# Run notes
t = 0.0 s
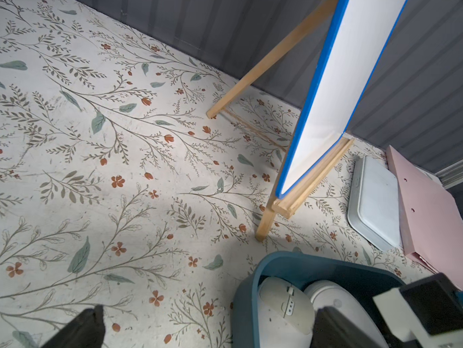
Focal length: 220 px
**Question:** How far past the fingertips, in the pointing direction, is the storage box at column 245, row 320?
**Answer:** 71 mm

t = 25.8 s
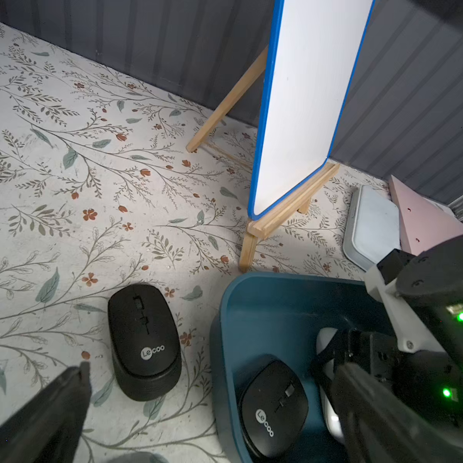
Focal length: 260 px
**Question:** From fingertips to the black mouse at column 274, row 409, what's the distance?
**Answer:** 172 mm

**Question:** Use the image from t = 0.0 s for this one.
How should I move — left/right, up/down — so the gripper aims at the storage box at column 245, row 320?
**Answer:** right: 36 mm, down: 103 mm

